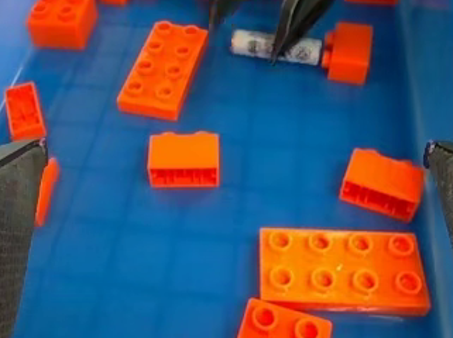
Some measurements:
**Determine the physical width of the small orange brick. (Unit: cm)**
2.3 cm

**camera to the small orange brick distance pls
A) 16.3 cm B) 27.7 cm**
B)

